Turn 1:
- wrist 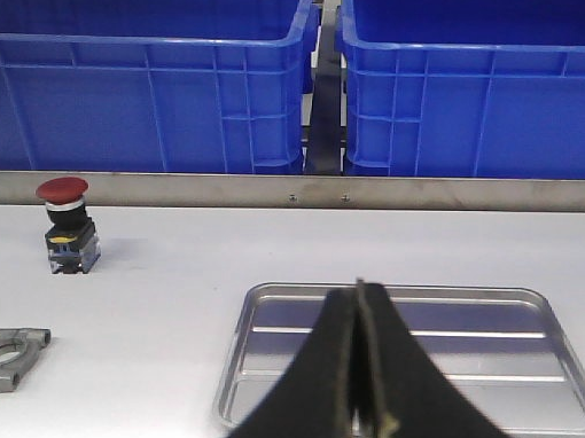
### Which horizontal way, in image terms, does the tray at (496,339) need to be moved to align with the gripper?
left

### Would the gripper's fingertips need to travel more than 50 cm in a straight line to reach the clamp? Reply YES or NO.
NO

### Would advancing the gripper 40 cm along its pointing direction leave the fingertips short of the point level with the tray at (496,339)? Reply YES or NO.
NO

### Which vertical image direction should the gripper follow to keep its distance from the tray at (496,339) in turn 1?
up

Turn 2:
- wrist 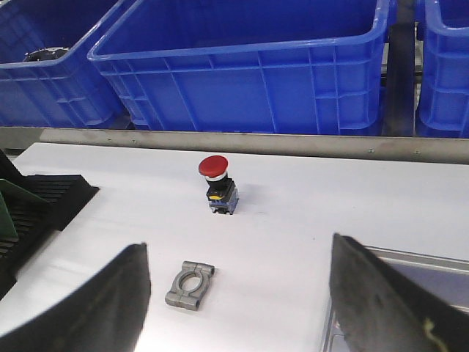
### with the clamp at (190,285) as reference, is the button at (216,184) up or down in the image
up

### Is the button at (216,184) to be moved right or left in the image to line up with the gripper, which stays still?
right

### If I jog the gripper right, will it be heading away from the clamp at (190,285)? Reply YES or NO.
YES

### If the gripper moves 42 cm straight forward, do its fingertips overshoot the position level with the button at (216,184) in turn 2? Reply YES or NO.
YES

